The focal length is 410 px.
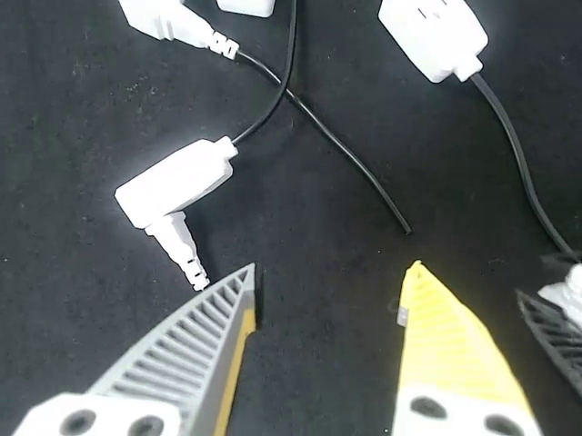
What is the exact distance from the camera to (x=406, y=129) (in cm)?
21.1

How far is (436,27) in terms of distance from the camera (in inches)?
7.74

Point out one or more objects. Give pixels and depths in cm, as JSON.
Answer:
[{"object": "loose white two-prong plug", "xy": [177, 181], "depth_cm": 18.1}, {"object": "white outlet socket", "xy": [431, 35], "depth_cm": 19.6}]

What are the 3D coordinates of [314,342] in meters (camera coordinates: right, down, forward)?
(0.016, 0.063, 0.201)

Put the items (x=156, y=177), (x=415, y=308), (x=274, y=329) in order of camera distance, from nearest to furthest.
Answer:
(x=415, y=308) < (x=156, y=177) < (x=274, y=329)

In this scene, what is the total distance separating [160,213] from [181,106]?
0.06m

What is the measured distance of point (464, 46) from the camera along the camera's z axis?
19.6 centimetres

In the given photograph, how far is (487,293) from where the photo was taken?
7.94 inches

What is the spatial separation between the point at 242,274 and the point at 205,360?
35 millimetres

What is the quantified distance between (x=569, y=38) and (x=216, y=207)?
0.20 metres

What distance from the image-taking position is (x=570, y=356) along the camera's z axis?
0.12m

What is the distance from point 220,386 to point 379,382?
0.13 m

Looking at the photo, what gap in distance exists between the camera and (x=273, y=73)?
213 millimetres

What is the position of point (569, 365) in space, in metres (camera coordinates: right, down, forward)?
(0.079, 0.042, 0.113)

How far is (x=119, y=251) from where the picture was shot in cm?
20.7

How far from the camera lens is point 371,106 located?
0.21 metres

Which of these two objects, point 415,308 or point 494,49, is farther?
point 494,49
